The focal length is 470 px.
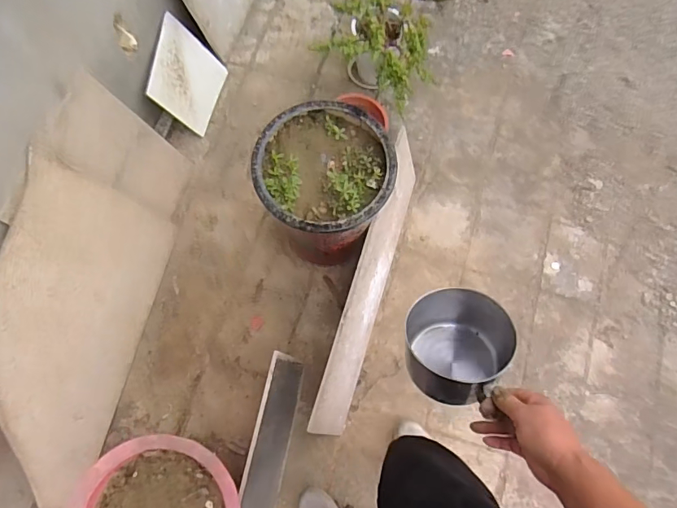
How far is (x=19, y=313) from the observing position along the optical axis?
3.411ft

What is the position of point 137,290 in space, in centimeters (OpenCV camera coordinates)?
(-57.1, 10.4, 132.3)

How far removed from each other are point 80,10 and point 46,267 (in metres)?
0.625

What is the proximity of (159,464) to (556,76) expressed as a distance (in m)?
1.689

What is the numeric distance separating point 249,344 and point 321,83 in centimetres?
92.2

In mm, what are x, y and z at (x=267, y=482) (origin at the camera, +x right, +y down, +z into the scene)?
(-178, 570, 1155)

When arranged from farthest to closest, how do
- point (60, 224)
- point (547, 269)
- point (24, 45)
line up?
point (547, 269), point (60, 224), point (24, 45)

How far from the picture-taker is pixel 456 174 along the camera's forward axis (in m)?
1.555

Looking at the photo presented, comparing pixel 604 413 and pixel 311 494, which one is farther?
pixel 604 413

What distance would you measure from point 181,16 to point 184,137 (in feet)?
1.174

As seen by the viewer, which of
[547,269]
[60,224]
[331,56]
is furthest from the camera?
[331,56]

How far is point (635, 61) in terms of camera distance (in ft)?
5.819

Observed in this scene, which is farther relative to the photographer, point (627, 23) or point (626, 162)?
point (627, 23)

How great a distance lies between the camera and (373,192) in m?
1.034

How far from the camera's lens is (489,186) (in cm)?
153.6

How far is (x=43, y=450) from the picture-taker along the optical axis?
1.080m

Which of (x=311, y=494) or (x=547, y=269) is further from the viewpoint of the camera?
(x=547, y=269)

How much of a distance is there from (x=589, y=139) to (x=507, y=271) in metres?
0.555

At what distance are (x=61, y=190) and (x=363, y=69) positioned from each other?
100.7 centimetres

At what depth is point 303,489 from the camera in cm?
121.9

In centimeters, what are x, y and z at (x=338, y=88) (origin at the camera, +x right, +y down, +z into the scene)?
(-0.3, -56.7, 163.8)

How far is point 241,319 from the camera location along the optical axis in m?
1.360

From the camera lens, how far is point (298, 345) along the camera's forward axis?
1.336 meters
